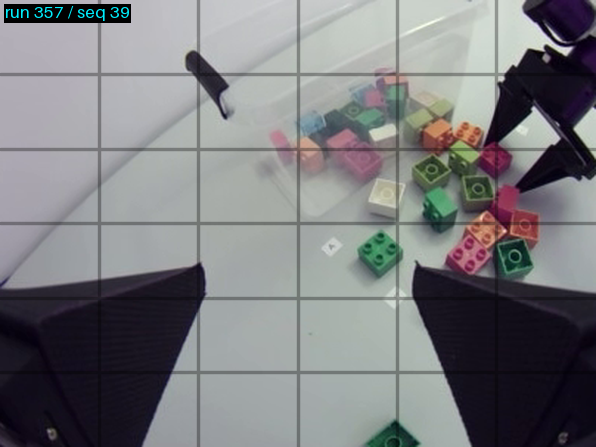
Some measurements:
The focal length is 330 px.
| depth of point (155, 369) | 2.7 inches |
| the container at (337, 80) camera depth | 8.6 inches |
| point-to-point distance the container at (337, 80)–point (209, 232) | 9.7 inches |
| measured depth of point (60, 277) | 16.5 inches |
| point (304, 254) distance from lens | 13.7 inches |
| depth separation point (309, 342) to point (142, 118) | 8.4 inches |
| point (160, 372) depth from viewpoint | 2.8 inches |
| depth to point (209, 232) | 15.5 inches |
